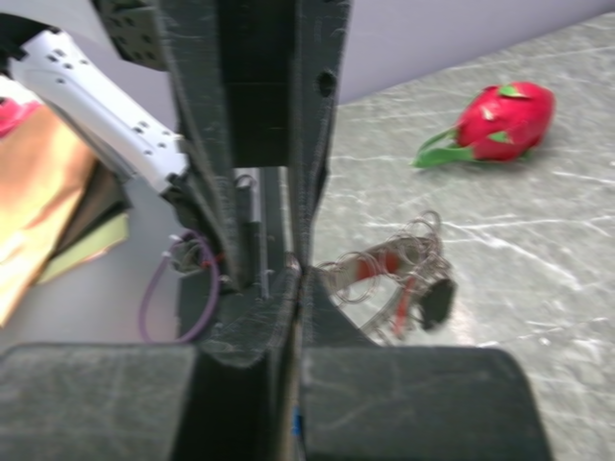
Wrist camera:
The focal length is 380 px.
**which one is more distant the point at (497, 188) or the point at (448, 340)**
point at (497, 188)

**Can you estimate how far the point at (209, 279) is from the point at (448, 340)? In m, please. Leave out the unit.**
0.327

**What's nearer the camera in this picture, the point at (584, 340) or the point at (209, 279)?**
point at (584, 340)

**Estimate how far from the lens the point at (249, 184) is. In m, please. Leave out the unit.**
0.652

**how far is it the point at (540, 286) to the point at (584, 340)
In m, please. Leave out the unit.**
0.064

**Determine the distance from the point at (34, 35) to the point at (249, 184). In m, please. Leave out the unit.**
0.343

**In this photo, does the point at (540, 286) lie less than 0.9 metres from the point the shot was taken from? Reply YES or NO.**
YES.

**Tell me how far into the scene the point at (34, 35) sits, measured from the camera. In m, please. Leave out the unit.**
0.384

